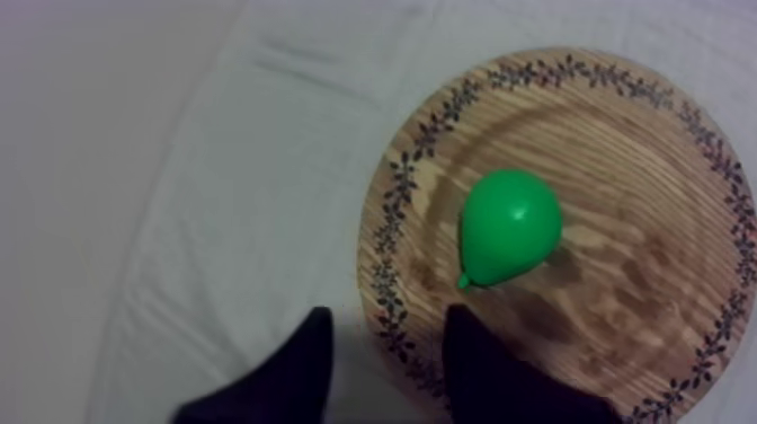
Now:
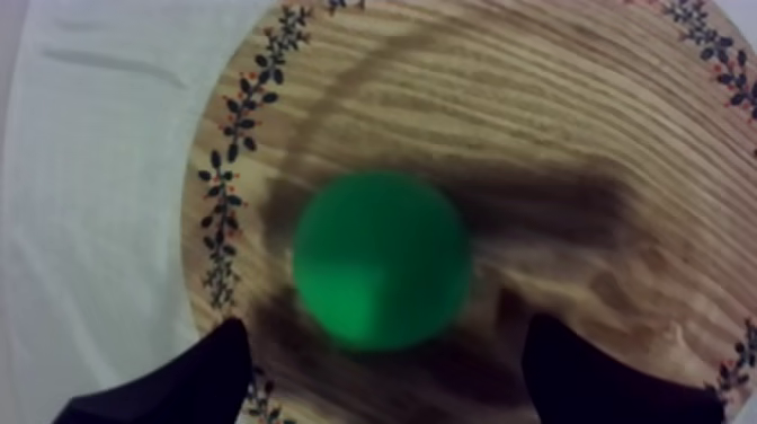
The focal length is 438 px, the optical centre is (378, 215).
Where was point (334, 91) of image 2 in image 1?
[487, 133]
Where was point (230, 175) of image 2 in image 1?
[412, 168]
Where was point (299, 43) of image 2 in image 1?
[471, 101]
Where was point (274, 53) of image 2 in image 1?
[455, 103]
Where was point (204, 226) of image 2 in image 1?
[385, 197]
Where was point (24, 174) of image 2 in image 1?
[208, 141]
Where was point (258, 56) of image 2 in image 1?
[445, 103]
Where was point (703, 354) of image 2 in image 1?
[693, 325]
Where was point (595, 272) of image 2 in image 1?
[625, 259]
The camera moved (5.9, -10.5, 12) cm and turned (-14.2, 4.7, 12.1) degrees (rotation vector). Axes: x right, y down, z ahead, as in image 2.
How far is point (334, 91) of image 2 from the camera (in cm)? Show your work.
Same point in image 1: (487, 133)
Lens distortion: small
Corrected for the turn = (487, 133) rotated by (14.2, -4.7, -12.1) degrees = (425, -4)
Parallax in y = -4 - 91 = -95 px
Pixels from centre = -4 - 215 = -219 px
Depth = (focal length * move down - pixels from centre * move ahead) / parallax = (438 * (-10.5) - (-219) * 12) / (-95) = (-4599 - (-2628)) / (-95) = -1971 / (-95) = 20.7 cm
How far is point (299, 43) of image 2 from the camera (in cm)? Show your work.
Same point in image 1: (471, 101)
Lens distortion: too large to triangulate
Depth ~ 19.9 cm
